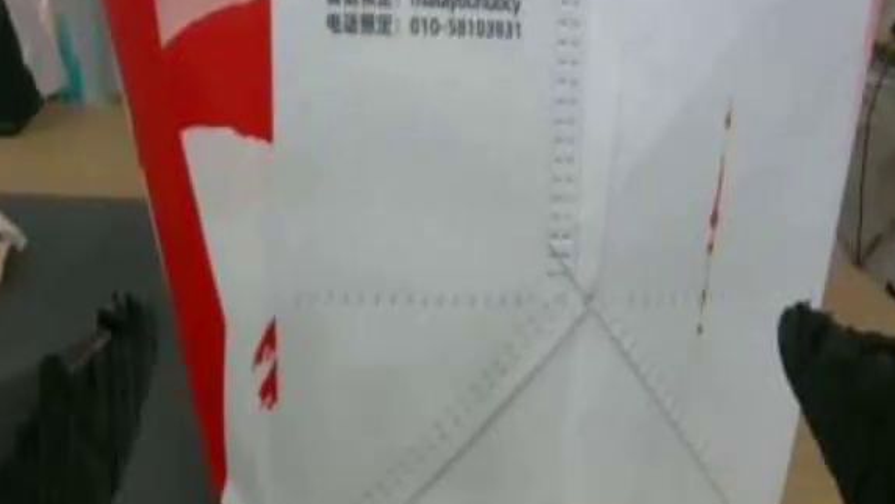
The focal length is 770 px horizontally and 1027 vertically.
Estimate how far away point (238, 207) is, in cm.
23.1
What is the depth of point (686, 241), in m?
0.247
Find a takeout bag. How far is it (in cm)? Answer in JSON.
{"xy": [492, 43], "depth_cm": 22.1}
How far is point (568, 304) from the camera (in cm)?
24.6
